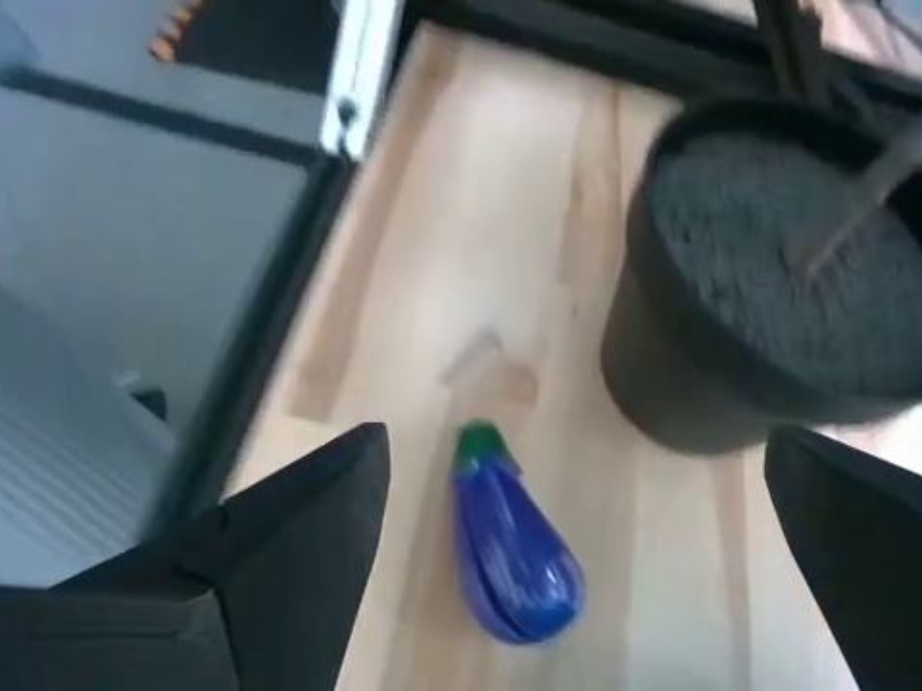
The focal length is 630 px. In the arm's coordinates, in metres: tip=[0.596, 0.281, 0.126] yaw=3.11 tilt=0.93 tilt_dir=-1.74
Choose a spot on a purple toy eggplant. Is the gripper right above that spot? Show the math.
Purple toy eggplant: at (511, 548)
Where the gripper would land: (510, 569)
Gap right in the picture ≈ 0.000 m
Gap up in the picture ≈ 0.007 m
Picture right, in the arm's axes = (cos(yaw), sin(yaw)) = (cos(3.11), sin(3.11)) = (-1.000, 0.032)
Picture up, in the arm's axes = (-sin(yaw), cos(yaw)) = (-0.032, -1.000)
Move = gap right × picture right + gap up × picture up = 0.000 × (-1.000, 0.032) + 0.007 × (-0.032, -1.000) = (0.000, -0.007) m
Target = tip + move = (0.596, 0.281) + (0.000, -0.007) = (0.596, 0.274) m
Distance to move = √(0.000² + (-0.007)²) = 0.007 m
Lined up (within 0.02 m)? 0.007 < 0.02, so yes
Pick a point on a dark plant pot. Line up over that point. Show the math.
Dark plant pot: at (800, 309)
Where the gripper would land: (510, 569)
Gap right in the picture ≈ 0.076 m
Gap up in the picture ≈ 0.065 m
Picture right, in the arm's axes = (cos(yaw), sin(yaw)) = (cos(3.11), sin(3.11)) = (-1.000, 0.032)
Picture up, in the arm's axes = (-sin(yaw), cos(yaw)) = (-0.032, -1.000)
Move = gap right × picture right + gap up × picture up = 0.076 × (-1.000, 0.032) + 0.065 × (-0.032, -1.000) = (-0.078, -0.063) m
Target = tip + move = (0.596, 0.281) + (-0.078, -0.063) = (0.518, 0.218) m
Distance to move = √((-0.078)² + (-0.063)²) = 0.100 m
Lined up before the move (within 0.02 m)? 0.100 ≥ 0.02, so no
